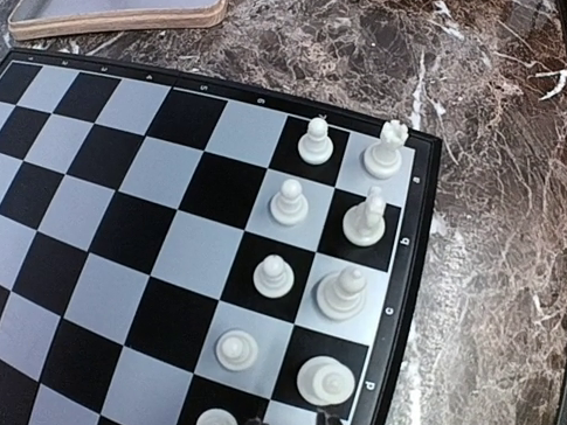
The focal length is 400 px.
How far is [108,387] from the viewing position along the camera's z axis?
142 mm

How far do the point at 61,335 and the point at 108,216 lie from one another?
58mm

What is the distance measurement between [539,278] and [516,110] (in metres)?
0.109

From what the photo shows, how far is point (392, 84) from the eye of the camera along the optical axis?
0.224 metres

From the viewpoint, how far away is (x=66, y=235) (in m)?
0.167

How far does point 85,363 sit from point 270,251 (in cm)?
9.2

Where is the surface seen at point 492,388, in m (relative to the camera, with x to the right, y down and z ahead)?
(0.098, 0.082, 0.158)

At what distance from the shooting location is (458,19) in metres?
0.253

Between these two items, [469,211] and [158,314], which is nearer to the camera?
[158,314]

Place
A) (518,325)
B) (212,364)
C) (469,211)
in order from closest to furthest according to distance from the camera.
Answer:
(212,364) < (518,325) < (469,211)

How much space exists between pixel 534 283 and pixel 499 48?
0.169 m

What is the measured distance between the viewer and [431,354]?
0.542ft

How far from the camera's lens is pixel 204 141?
187 millimetres

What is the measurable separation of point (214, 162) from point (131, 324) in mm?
81

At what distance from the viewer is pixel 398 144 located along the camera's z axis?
15.8cm

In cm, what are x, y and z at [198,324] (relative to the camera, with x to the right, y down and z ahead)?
(-3.4, 4.4, 15.4)

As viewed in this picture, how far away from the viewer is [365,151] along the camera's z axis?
18.1 centimetres

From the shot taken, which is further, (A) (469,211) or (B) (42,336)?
(A) (469,211)

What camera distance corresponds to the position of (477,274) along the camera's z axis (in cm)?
18.0

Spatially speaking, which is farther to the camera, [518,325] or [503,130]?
[503,130]

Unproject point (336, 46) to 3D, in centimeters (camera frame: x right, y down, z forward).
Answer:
(3.3, -10.4, 23.5)

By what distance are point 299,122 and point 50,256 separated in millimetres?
134

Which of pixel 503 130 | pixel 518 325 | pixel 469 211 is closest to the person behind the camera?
pixel 518 325
